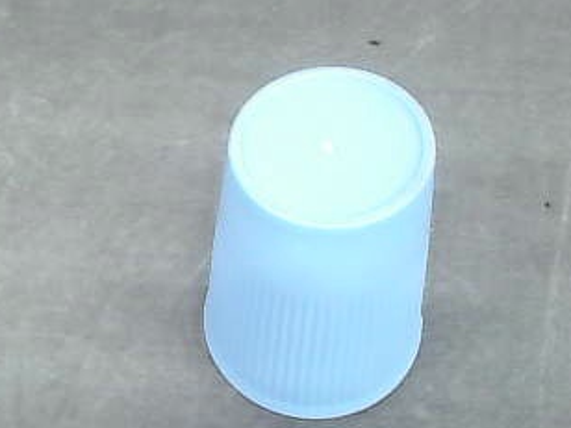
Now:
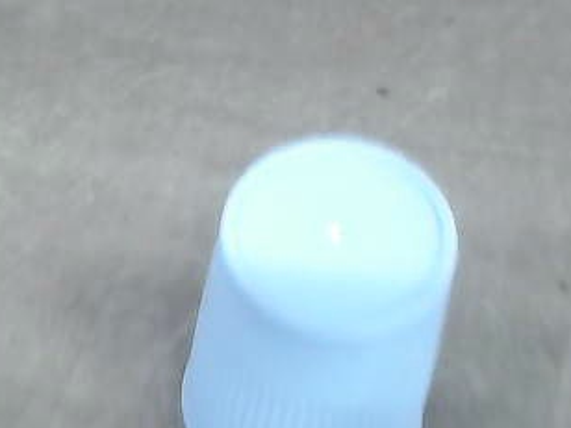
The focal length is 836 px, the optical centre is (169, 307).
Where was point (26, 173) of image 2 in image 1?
[51, 136]
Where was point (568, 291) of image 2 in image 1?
[552, 210]
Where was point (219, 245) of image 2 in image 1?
[228, 170]
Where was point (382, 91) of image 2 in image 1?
[375, 42]
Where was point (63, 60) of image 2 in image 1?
[78, 33]
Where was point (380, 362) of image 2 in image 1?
[374, 252]
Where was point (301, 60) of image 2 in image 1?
[297, 18]
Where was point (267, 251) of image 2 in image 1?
[270, 162]
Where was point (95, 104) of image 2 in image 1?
[110, 71]
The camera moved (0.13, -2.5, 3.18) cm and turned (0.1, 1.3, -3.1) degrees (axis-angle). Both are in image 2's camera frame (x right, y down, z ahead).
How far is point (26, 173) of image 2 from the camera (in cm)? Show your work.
Match in image 1: (51, 136)
Lens distortion: small
Without the rotation = (51, 136) rotated by (-0.1, -1.3, 3.1) degrees = (41, 130)
Parallax in y = 130 - 173 = -43 px
Pixels from centre = 130 - 307 = -177 px
Depth = (focal length * move down - pixels from centre * move ahead) / parallax = (836 * (-2.5) - (-177) * 3.18) / (-43) = (-2090 - (-562.86)) / (-43) = -1527.14 / (-43) = 35.5 cm
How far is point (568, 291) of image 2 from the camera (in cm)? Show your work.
Match in image 1: (552, 210)
Lens distortion: small
Without the rotation = (552, 210) rotated by (-0.1, -1.3, 3.1) degrees = (534, 233)
Parallax in y = 233 - 291 = -58 px
Pixels from centre = 233 - 307 = -74 px
Depth = (focal length * move down - pixels from centre * move ahead) / parallax = (836 * (-2.5) - (-74) * 3.18) / (-58) = (-2090 - (-235.32)) / (-58) = -1854.68 / (-58) = 32.0 cm
